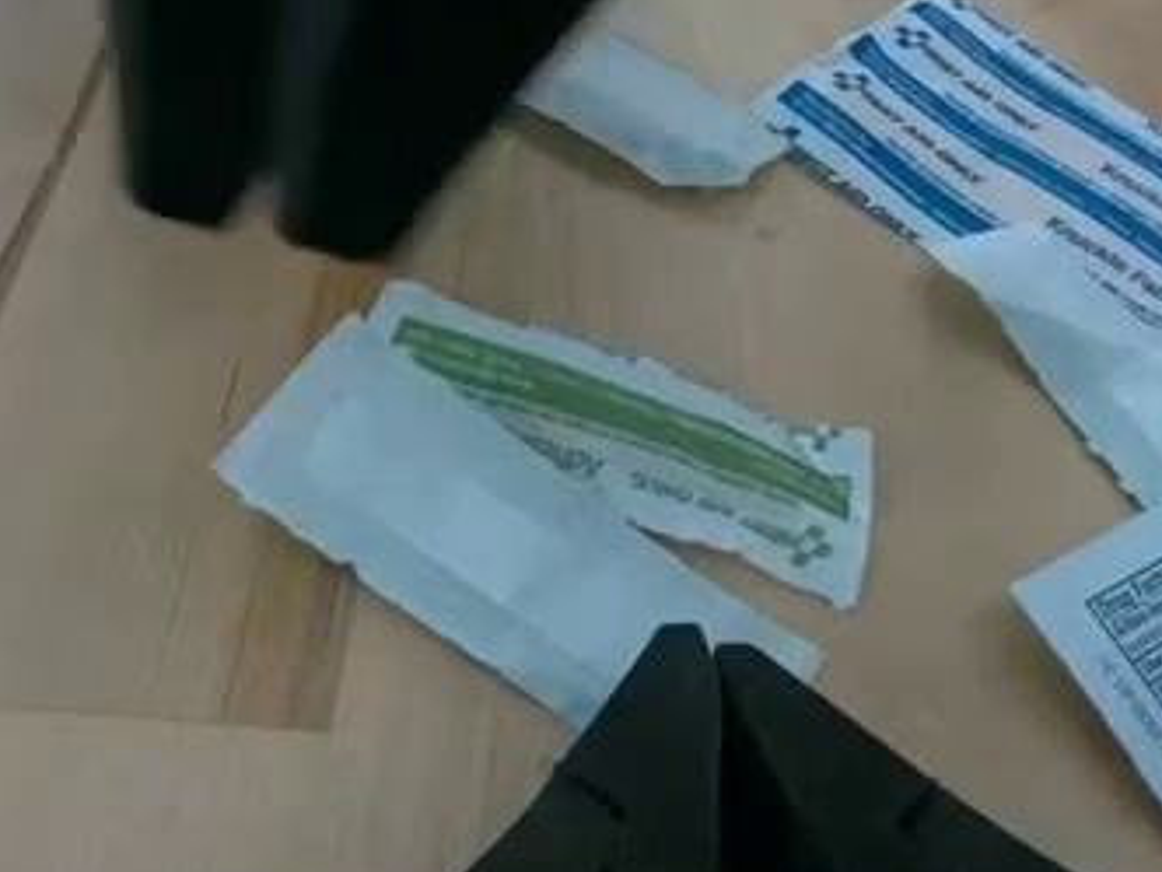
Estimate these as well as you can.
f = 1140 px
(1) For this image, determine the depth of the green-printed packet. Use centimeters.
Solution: 12.5
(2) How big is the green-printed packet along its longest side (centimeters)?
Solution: 6.0
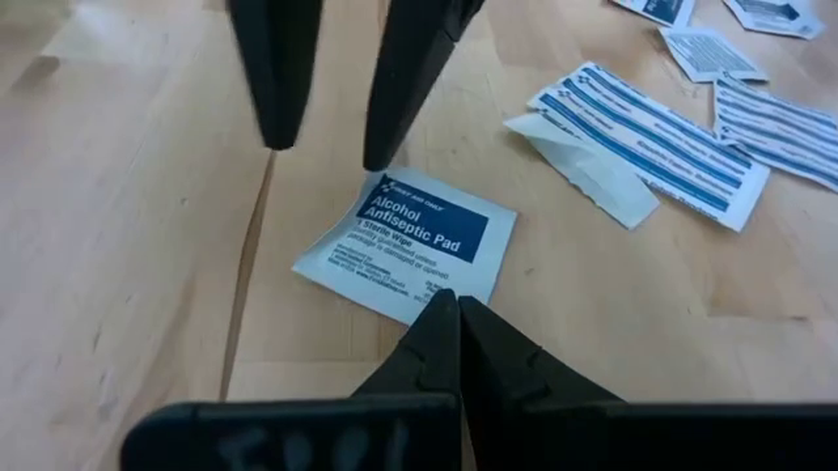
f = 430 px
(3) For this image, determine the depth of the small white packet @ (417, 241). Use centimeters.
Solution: 12.5
